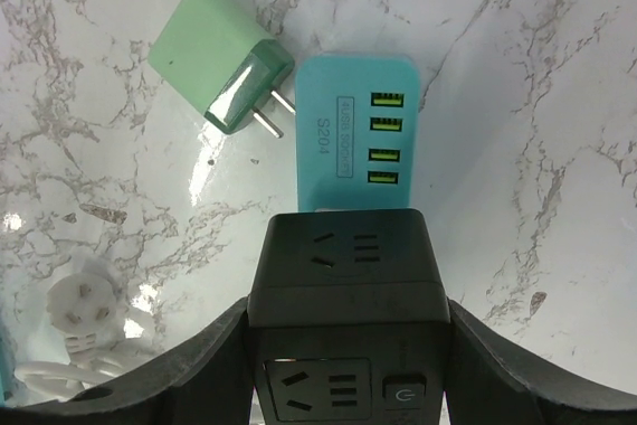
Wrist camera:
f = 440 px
**To slide the plug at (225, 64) horizontally in the image until it touches the teal power strip, which way does the plug move, left or right?
A) left B) right**
B)

**A person stands opposite the camera, facing it. Is 'reach left from the plug' the right advice for getting the teal power strip?
A) yes B) no**
A)

**If you spun the picture half a turn, which of the plug or the black cube socket adapter would sit lower in the frame?
A) the black cube socket adapter B) the plug**
B)

